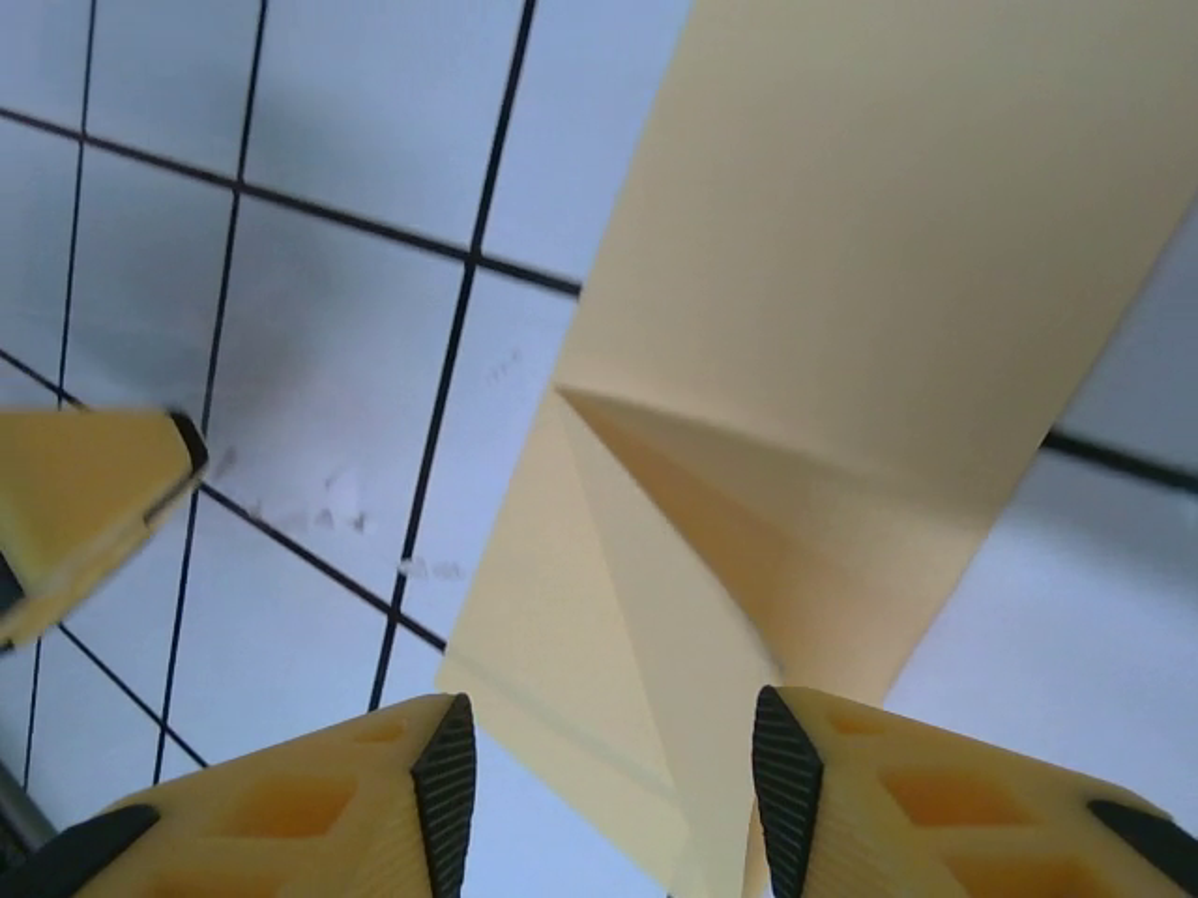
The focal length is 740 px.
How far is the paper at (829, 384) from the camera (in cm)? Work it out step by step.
Actual size ≈ 9.6 cm
Opposite edges: (602, 245), (1011, 495)
Size in pixels = √((1011 - 602)² + (495 - 245)²) = 479 px
Distance from the camera = focal length × actual size / size in pixels = 740 × 9.6 / 479 = 14.8 cm
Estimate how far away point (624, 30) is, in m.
0.157
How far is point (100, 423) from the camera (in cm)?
14.8
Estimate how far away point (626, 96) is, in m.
0.158
